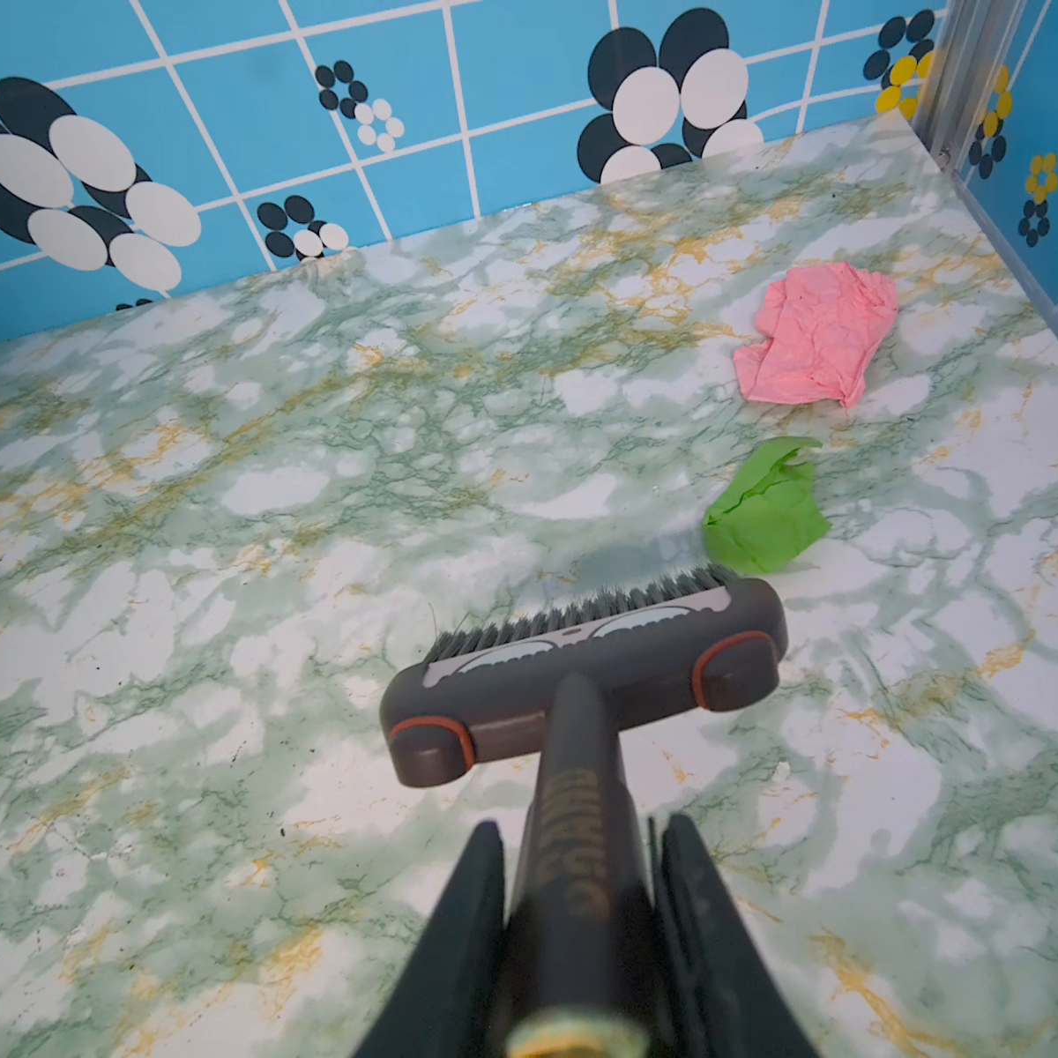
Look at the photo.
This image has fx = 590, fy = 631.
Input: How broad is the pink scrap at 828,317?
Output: About 7.9 cm
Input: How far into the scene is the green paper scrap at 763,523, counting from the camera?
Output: About 34.0 cm
